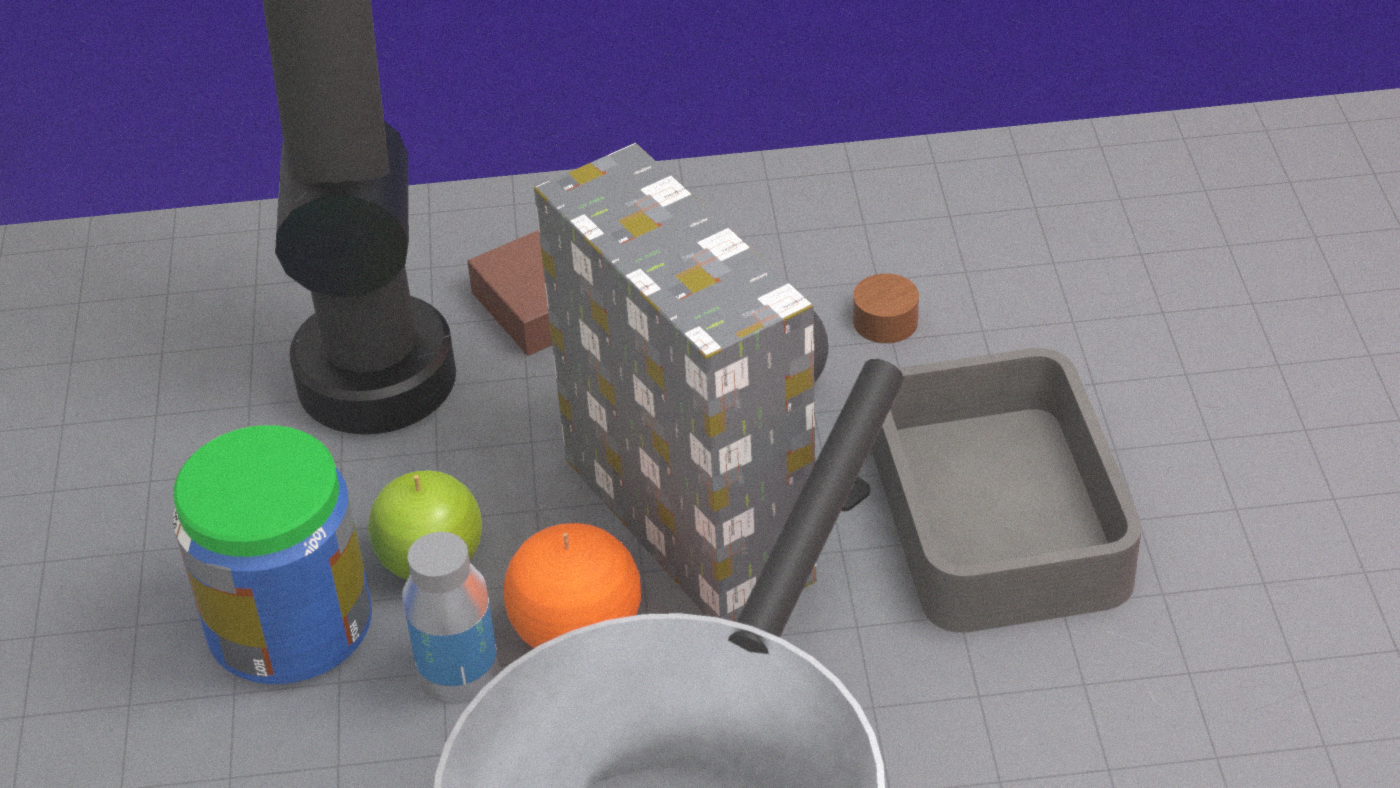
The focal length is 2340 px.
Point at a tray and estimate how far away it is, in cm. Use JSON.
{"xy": [1006, 492], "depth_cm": 130.7}
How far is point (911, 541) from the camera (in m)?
1.253
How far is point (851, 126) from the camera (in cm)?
311.0
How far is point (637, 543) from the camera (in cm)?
129.5
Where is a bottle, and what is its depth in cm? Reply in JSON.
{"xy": [449, 620], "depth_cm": 117.3}
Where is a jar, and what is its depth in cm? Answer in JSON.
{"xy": [272, 554], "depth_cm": 116.6}
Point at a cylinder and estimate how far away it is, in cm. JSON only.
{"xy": [885, 308], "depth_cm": 139.4}
